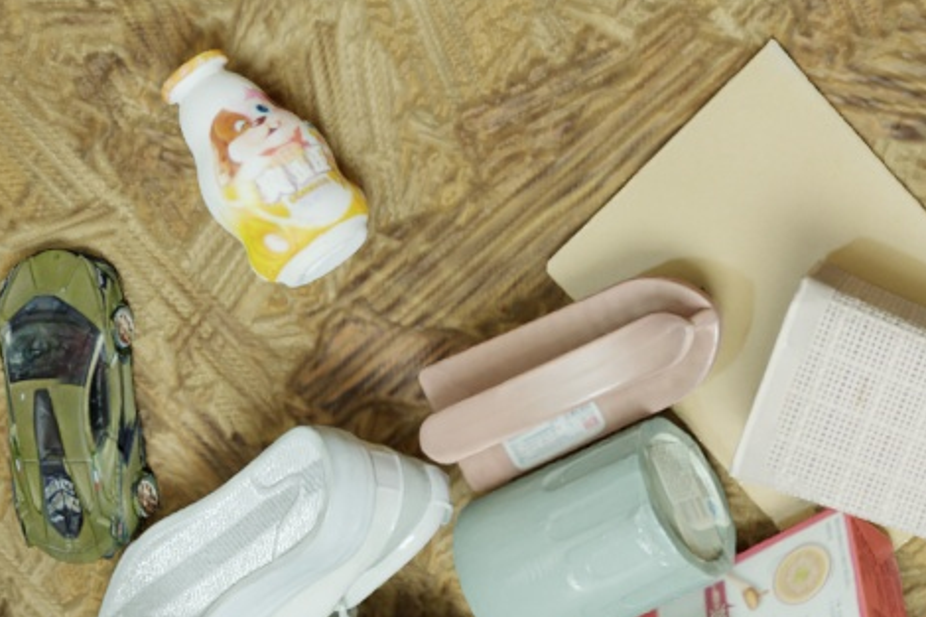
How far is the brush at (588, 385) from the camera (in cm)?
81.2
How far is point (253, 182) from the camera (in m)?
0.805
